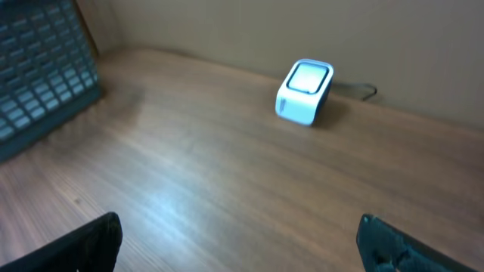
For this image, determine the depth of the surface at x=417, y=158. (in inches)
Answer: About 16.9 inches.
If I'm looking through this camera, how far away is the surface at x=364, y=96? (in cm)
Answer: About 56.5 centimetres.
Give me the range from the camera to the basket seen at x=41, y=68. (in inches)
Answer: About 21.1 inches.
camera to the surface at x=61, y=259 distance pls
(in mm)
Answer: About 64 millimetres.
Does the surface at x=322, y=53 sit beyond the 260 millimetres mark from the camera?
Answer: Yes.
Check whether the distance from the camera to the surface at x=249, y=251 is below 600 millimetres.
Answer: Yes.
